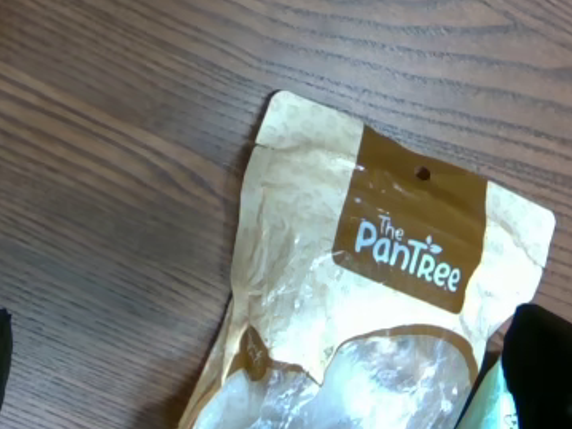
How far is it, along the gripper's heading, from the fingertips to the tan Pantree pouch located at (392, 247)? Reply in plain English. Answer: The axial distance from the jaws to the tan Pantree pouch located at (392, 247) is 10.3 cm.
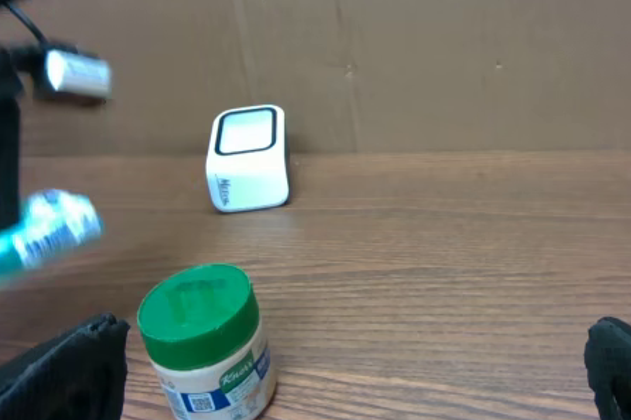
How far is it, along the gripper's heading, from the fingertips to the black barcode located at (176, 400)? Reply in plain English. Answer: The axial distance from the jaws to the black barcode located at (176, 400) is 10.8 cm.
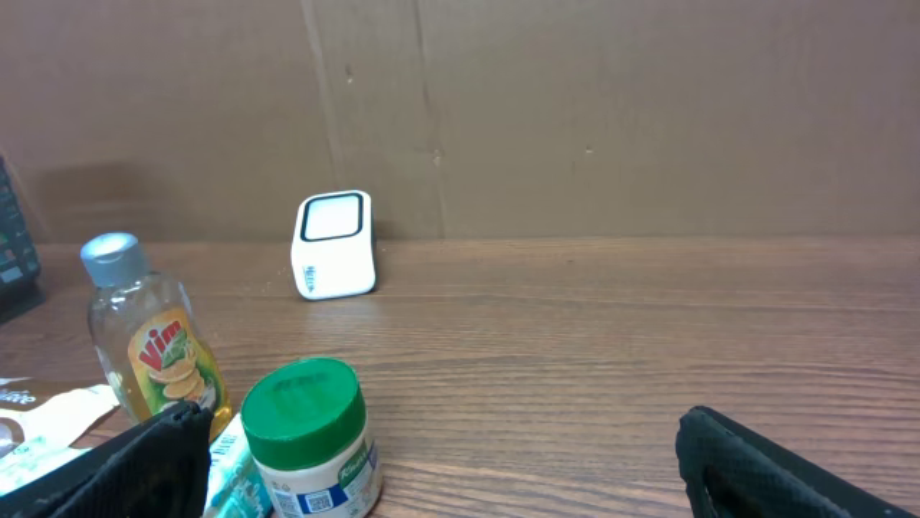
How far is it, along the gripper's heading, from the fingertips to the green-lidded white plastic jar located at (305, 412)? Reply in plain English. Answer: The axial distance from the jaws to the green-lidded white plastic jar located at (305, 412) is 12.2 cm.
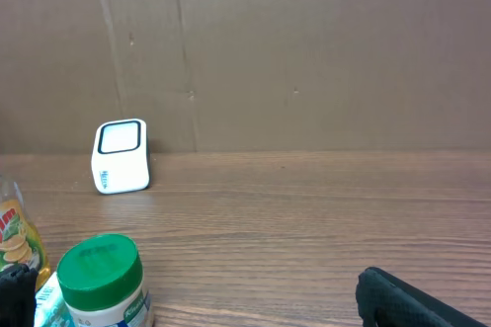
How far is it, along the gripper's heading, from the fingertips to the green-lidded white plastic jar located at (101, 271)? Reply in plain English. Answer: The axial distance from the jaws to the green-lidded white plastic jar located at (101, 271) is 12.2 cm.
